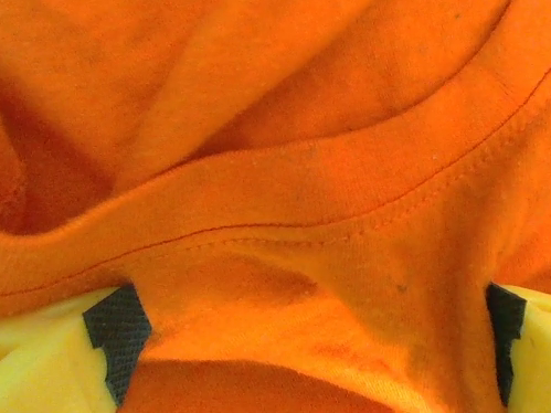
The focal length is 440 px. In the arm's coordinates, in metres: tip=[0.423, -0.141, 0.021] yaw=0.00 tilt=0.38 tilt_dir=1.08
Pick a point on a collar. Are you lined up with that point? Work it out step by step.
Collar: at (307, 181)
Going straight down, the gripper lands at: (297, 292)
Offset right in the image ≈ 0.003 m
Offset up in the image ≈ 0.026 m
Image right, in the arm's axes = (cos(yaw), sin(yaw)) = (cos(0.00), sin(0.00)) = (1.000, 0.000)
Image up, in the arm's axes = (-sin(yaw), cos(yaw)) = (0.000, 1.000)
Move = offset right * image right + offset up * image up = 0.003 * (1.000, 0.000) + 0.026 * (0.000, 1.000) = (0.003, 0.026) m
Goal = tip + move = (0.423, -0.141) + (0.003, 0.026) = (0.426, -0.115) m
Distance to move = sqrt(0.003^2 + 0.026^2) = 0.026 m
Lined up (within 0.02 m)? 0.026 >= 0.02, so no
